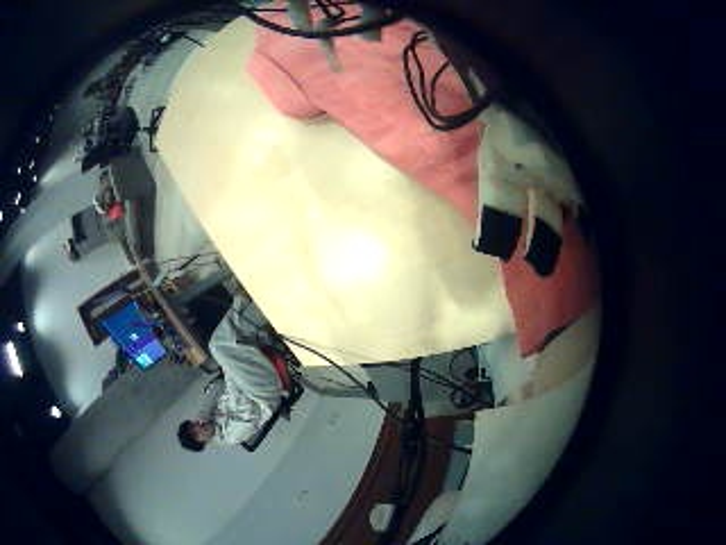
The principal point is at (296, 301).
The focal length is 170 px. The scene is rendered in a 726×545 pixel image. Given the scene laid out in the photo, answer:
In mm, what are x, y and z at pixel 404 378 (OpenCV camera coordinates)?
(352, 247, 465)

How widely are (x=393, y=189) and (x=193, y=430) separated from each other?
1.474m

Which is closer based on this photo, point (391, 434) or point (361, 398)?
point (391, 434)

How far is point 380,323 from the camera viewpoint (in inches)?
9.33

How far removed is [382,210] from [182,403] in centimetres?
253.1

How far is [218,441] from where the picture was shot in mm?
929

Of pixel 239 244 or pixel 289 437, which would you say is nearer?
pixel 239 244

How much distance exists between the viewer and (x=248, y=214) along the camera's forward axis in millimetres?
256

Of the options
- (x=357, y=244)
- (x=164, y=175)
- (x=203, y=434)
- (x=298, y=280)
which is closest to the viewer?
(x=357, y=244)

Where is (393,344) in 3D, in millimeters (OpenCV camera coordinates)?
(153, 66, 242)

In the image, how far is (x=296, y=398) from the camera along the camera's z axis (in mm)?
1202

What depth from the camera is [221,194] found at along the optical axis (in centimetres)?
26.0

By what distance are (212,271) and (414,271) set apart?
2080 millimetres

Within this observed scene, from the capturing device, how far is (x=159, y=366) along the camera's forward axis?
1.667 m

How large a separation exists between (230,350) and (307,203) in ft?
2.871

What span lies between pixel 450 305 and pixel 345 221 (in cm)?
16.8

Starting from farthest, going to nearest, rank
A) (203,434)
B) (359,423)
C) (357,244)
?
1. (359,423)
2. (203,434)
3. (357,244)

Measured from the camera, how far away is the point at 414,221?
14.7 centimetres

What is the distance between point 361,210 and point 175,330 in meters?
1.231

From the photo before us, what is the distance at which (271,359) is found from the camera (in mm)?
1027

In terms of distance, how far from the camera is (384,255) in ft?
0.605

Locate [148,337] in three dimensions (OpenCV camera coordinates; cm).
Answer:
(-146.3, 34.6, 131.8)

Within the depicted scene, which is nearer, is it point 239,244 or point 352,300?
point 352,300
